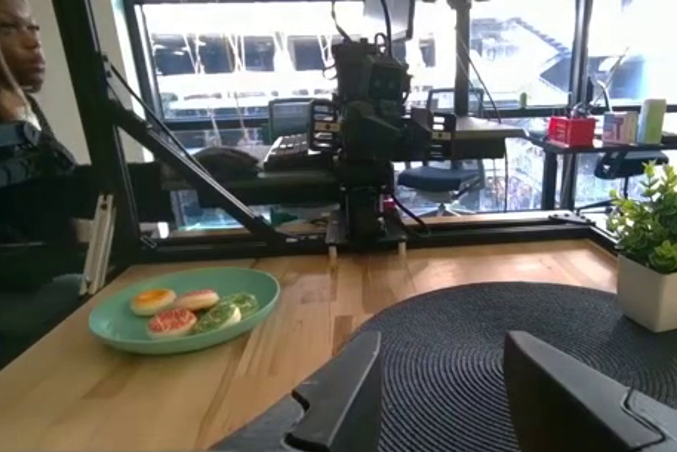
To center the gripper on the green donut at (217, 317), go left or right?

Left.

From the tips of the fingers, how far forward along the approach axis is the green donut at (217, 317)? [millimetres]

Around 359 millimetres.

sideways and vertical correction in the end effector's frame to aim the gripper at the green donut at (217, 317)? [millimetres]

208 millimetres to the left, then 170 millimetres down.

